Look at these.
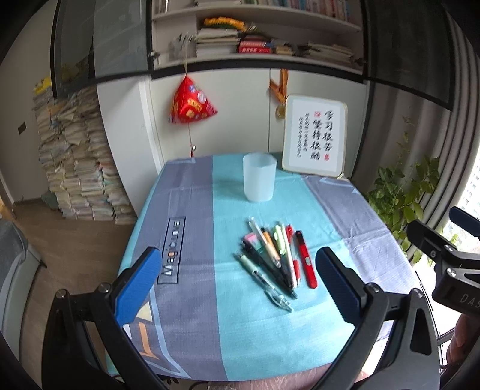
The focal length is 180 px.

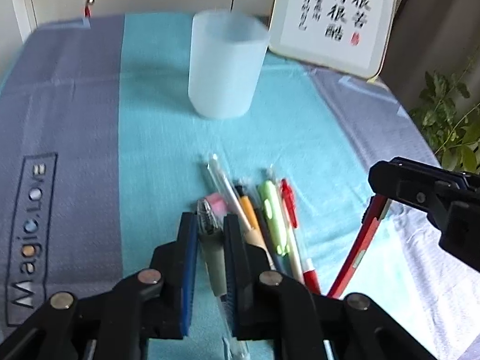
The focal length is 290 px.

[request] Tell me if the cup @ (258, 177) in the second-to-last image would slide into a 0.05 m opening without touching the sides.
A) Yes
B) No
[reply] B
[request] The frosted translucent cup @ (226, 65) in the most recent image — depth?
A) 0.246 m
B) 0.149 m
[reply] A
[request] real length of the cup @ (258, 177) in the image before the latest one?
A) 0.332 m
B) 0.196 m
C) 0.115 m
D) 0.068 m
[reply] C
